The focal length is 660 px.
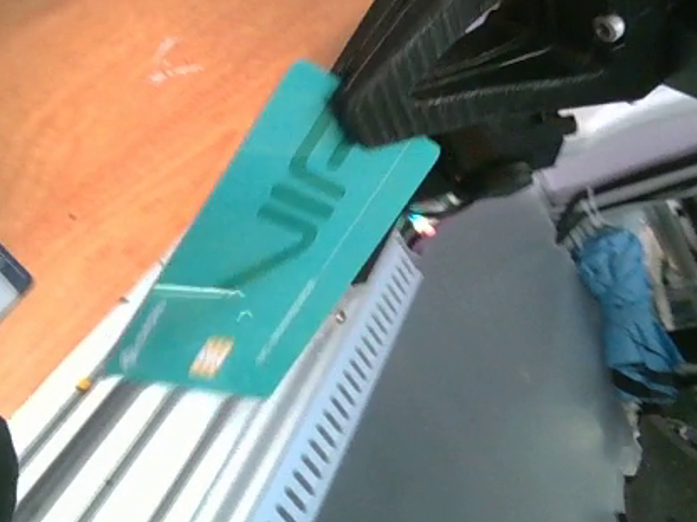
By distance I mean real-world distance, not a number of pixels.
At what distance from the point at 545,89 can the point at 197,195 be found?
0.831ft

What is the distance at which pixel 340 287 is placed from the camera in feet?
0.559

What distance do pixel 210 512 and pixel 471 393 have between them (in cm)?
27.6

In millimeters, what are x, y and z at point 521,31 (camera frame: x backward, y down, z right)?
(-166, -59, 44)

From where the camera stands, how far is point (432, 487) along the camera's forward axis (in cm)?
47.3

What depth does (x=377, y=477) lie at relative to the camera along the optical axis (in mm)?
427

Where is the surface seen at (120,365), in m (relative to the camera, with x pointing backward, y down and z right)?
(-0.149, 0.024, -0.052)

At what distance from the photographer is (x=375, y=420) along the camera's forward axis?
0.440m

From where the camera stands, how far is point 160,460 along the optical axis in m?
0.312

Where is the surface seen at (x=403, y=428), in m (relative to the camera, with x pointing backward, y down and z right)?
(-0.462, 0.115, 0.038)

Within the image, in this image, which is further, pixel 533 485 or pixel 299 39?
pixel 533 485

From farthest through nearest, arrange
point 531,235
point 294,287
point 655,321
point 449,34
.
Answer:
point 655,321, point 531,235, point 294,287, point 449,34

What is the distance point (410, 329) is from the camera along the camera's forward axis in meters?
0.498

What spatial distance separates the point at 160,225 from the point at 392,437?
216mm

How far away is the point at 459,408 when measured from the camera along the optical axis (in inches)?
20.67

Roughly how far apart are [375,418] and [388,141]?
32.2cm

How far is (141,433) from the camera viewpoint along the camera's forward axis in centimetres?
30.8

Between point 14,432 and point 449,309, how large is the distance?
362 mm

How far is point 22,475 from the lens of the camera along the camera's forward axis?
26.5 cm

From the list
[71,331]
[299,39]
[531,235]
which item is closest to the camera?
[71,331]

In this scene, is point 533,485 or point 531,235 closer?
point 533,485

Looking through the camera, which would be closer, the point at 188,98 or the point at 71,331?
the point at 71,331

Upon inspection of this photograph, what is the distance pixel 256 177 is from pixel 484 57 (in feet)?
0.211
